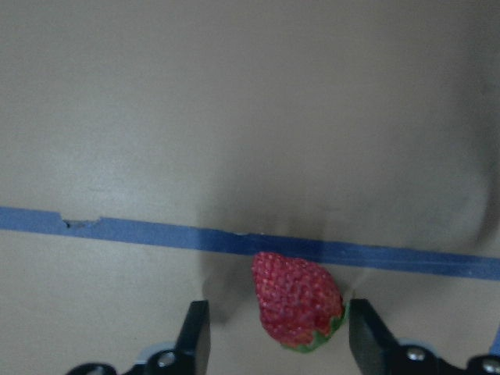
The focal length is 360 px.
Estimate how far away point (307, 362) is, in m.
0.16
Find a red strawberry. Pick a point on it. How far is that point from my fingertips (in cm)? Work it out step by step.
Where the fingertips would meet: at (278, 319), depth ≈ 16.0 cm
Red strawberry: at (302, 310), depth ≈ 12.4 cm
Forward = object depth - fingertip depth = 12.4 - 16.0 = -3.6 cm
Right of the fingertips ≈ 0.5 cm
Down from the fingertips ≈ -1.6 cm
Straight-line distance = √(forward² + right² + down²) = √((-3.6)² + 0.5² + (-1.6)²) = 4.0 cm
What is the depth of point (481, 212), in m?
0.14
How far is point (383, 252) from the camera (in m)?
0.14
